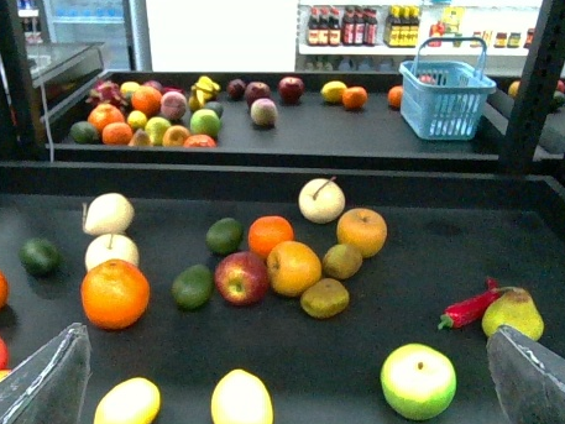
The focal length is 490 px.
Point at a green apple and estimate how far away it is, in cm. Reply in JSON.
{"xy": [419, 376], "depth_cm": 56.0}
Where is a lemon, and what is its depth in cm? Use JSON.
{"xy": [240, 397], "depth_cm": 54.2}
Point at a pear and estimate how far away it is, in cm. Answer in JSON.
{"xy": [514, 310], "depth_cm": 64.8}
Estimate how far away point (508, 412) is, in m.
0.095
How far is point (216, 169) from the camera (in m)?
1.032
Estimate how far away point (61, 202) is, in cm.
104.6
